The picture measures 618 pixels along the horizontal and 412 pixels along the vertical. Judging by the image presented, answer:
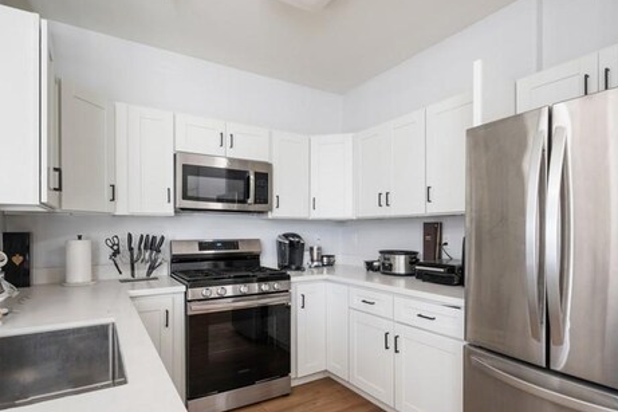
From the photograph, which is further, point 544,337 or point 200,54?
point 200,54

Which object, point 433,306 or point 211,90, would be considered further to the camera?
point 211,90

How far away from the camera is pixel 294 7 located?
246 cm

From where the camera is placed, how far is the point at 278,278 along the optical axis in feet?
8.55

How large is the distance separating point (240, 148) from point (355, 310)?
5.33 ft

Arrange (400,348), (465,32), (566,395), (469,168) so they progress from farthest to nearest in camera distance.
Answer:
(465,32) > (400,348) > (469,168) > (566,395)

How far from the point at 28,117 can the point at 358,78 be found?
2.85 metres

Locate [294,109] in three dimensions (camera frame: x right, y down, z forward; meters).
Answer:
(-0.15, -0.98, 3.69)

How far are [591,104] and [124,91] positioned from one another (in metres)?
2.98

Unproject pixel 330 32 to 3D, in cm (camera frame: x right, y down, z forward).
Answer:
(17, -130, 275)

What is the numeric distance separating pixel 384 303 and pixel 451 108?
1417 millimetres

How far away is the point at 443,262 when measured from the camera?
2396 millimetres

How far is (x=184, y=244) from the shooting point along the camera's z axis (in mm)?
2813

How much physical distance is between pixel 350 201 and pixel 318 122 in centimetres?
110

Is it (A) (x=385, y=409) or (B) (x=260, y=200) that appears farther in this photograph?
(B) (x=260, y=200)

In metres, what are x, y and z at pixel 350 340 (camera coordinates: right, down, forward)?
(0.33, 1.07, 2.65)

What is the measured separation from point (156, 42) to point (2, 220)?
1.71 m

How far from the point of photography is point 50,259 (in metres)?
2.43

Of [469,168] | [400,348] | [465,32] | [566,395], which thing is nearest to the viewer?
[566,395]

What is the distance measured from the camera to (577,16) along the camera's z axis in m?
2.20

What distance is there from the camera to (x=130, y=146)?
8.23 feet

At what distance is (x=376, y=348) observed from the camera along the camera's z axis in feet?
7.89

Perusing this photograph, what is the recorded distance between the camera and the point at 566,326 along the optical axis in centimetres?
125
